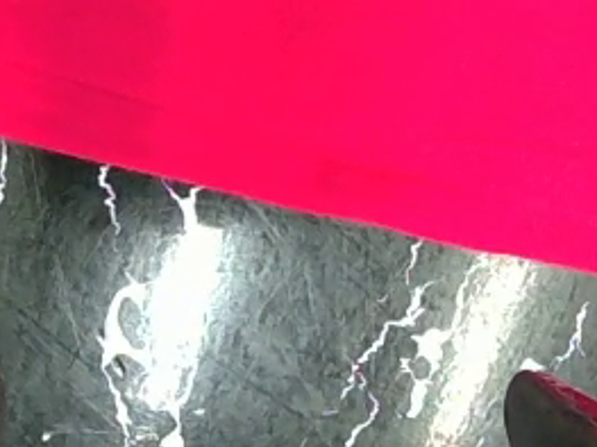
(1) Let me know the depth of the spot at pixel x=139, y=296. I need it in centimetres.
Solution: 21.6 centimetres
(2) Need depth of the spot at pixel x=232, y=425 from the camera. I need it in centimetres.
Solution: 23.2 centimetres
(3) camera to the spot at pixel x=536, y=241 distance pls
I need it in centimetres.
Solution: 23.3 centimetres
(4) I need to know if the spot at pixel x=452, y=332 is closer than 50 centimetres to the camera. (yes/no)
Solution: yes
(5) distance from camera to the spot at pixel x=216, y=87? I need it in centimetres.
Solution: 20.3 centimetres
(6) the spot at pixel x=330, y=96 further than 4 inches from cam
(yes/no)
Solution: yes
